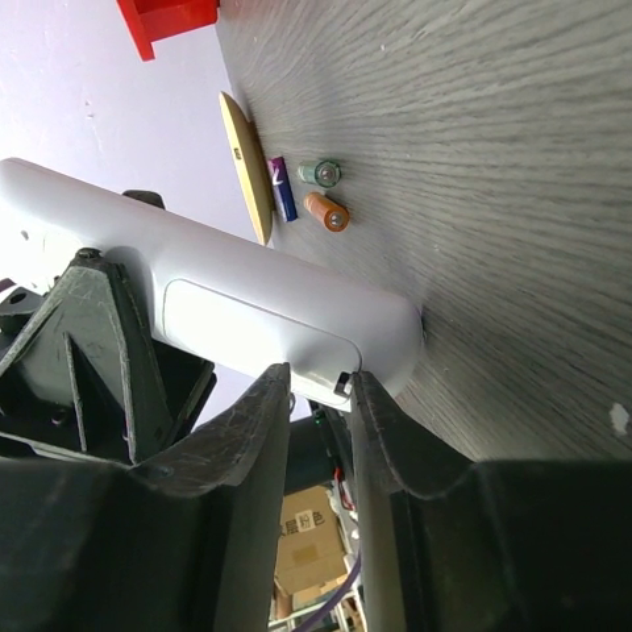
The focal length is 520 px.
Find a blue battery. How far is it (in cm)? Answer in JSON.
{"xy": [281, 184], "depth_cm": 33.6}
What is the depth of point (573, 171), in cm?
6.9
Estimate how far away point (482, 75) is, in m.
0.084
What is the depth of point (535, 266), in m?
0.085
